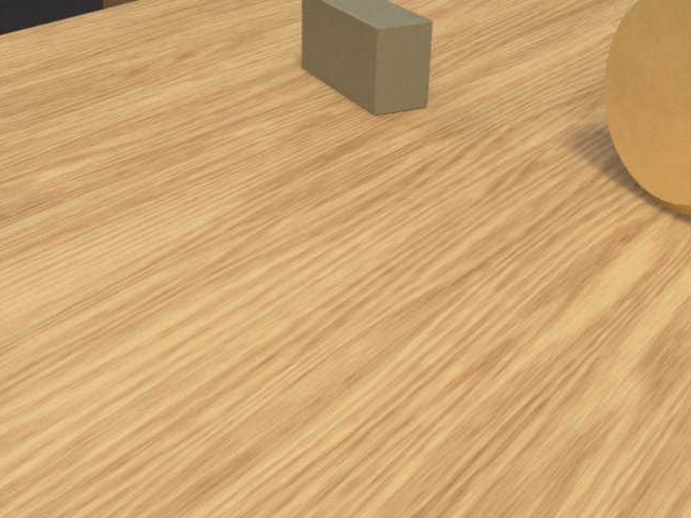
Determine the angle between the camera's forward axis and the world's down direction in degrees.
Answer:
62 deg
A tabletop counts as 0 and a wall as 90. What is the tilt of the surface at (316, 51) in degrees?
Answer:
90 deg
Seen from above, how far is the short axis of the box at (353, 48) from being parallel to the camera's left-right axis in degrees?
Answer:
28 deg
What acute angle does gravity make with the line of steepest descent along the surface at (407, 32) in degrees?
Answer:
0 deg
